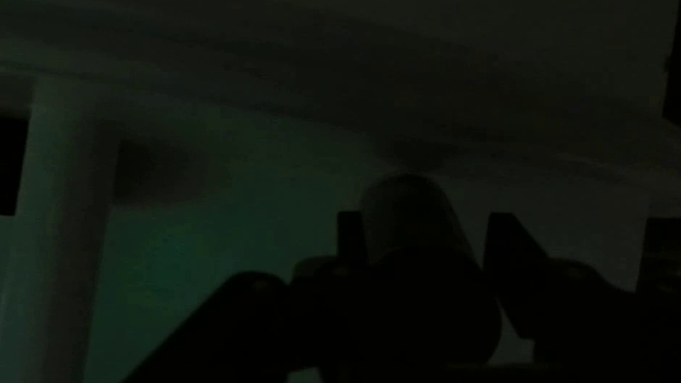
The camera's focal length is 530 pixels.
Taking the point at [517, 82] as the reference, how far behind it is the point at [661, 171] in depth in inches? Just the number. 1.5
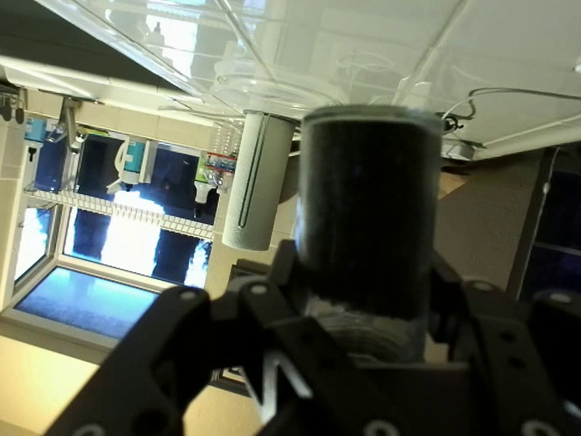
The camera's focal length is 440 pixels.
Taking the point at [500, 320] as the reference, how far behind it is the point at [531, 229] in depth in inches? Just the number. 49.5
